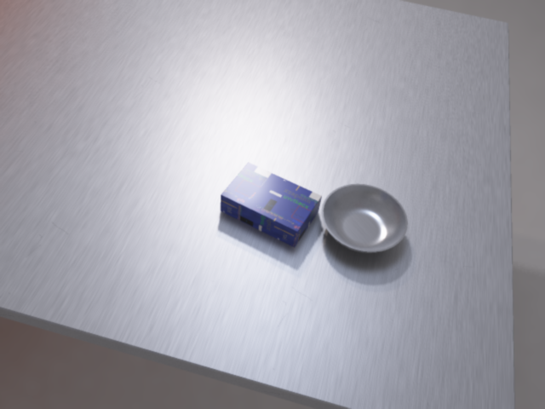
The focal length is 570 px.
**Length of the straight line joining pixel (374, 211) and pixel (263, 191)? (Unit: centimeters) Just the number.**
18.7

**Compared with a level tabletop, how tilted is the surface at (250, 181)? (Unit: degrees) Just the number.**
0

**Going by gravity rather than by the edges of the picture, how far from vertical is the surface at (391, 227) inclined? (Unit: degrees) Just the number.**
51

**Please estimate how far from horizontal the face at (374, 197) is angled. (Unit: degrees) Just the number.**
53

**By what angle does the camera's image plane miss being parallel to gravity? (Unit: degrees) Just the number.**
50

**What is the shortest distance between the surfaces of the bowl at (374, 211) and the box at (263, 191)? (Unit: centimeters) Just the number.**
0.5

